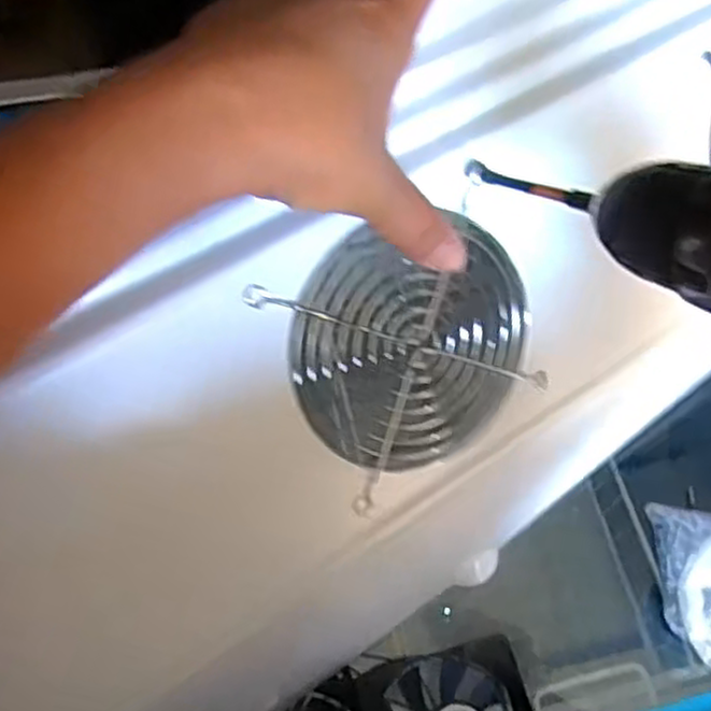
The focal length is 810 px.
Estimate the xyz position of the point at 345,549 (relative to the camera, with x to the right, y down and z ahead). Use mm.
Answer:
(-4, 86, 354)

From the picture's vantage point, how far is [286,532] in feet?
1.106

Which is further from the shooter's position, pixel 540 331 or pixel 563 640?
pixel 563 640

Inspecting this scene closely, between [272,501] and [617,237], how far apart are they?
170 mm

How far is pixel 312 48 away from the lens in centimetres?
24.4

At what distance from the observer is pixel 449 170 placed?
0.334 meters

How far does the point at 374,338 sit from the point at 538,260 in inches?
3.32

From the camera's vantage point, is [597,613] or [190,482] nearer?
[190,482]

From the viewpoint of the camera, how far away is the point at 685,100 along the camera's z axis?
375 mm

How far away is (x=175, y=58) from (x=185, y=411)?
126mm

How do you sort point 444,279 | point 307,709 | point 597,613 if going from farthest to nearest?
point 597,613
point 307,709
point 444,279

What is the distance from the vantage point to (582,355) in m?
0.384

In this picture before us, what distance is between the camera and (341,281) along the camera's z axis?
322mm

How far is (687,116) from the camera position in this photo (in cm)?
37.8

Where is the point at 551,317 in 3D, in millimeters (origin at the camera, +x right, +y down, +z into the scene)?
(90, -17, 366)

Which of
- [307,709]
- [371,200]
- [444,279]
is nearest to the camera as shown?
[371,200]

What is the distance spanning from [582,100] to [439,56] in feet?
0.230

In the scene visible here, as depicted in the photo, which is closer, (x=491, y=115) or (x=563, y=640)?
(x=491, y=115)

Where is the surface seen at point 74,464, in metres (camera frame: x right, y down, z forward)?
(-0.095, 0.037, 0.279)

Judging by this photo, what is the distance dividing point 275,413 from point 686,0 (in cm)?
26.6

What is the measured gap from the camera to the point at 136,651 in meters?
0.319

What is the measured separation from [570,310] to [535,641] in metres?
0.728

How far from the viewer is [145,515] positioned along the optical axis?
0.302m
